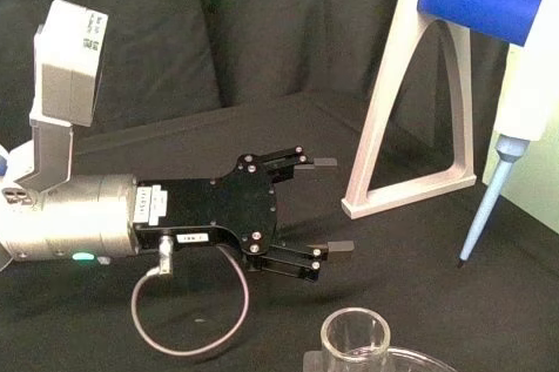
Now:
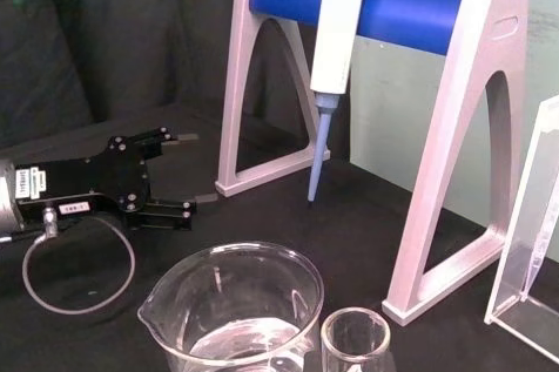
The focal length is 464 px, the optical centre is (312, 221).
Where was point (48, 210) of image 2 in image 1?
[165, 239]
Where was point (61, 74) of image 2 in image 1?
[195, 55]
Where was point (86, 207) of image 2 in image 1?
[205, 238]
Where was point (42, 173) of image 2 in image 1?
[164, 193]
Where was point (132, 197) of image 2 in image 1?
[256, 236]
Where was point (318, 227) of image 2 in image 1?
[458, 277]
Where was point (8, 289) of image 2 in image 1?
[118, 297]
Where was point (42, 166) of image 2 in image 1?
[165, 184]
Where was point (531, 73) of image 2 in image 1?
out of view
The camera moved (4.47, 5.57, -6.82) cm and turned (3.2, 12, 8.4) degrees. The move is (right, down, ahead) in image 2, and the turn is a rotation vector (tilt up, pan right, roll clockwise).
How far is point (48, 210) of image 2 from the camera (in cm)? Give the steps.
Match in image 1: (165, 239)
Lens distortion: small
Without the rotation = (165, 239) rotated by (-3.2, -12, -8.4) degrees = (55, 299)
Parallax in y = 299 - 210 = 89 px
Pixels from centre = 299 - 221 = 78 px
Depth = (focal length * move down - pixels from centre * move ahead) / parallax = (464 * 5.57 - 78 * (-6.82)) / 89 = (2584.48 - (-531.96)) / 89 = 3116.44 / 89 = 35.0 cm
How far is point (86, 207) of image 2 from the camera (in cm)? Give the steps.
Match in image 1: (205, 238)
Lens distortion: small
Without the rotation = (205, 238) rotated by (-3.2, -12, -8.4) degrees = (101, 290)
Parallax in y = 290 - 207 = 83 px
Pixels from centre = 290 - 221 = 69 px
Depth = (focal length * move down - pixels from centre * move ahead) / parallax = (464 * 5.57 - 69 * (-6.82)) / 83 = (2584.48 - (-470.58)) / 83 = 3055.06 / 83 = 36.8 cm
